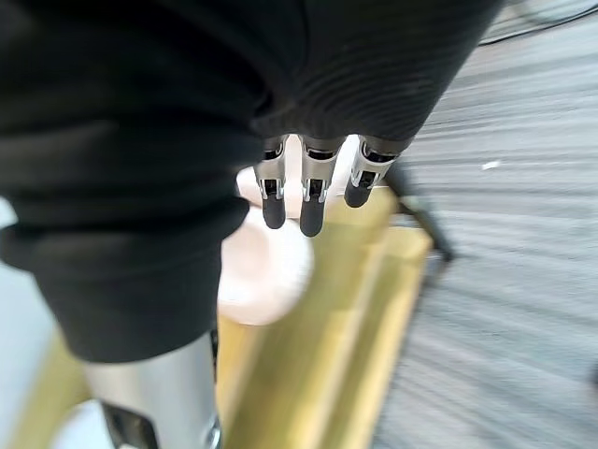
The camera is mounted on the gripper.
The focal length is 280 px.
Measure the straight-line distance from point (553, 332) to point (448, 307). (in meters)
0.148
How far away does point (509, 137) sit from the point where this was shot? (in meters)
0.542
Length of the straight line joining point (515, 159) and point (572, 203)? (in meters)
0.122
Taking 0.24 meters as the threshold, is point (572, 203) beyond it from the camera? True or false?
true
